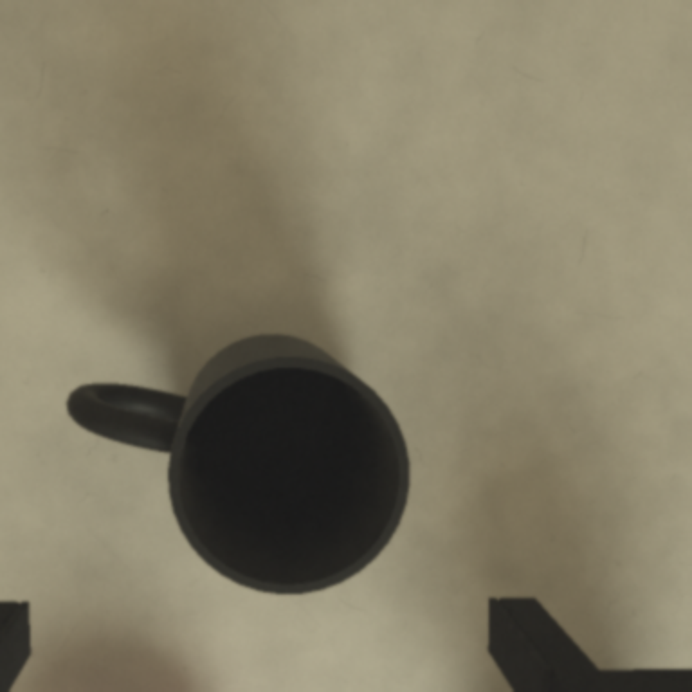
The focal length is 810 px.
Relative to the gripper, the surface at [429, 491] is on the right.
Centering the tool tip on the surface at [577, 292] calls for a sideways translation of 5 inches to the right.
For the fingertips to be even with the mug, the arm must advance 7 inches.
The horizontal and vertical correction to target the surface at [334, 296] is 1 inch to the right and 2 inches up.
The remaining forward travel before the fingers are even with the surface at [429, 491] is 7 inches.
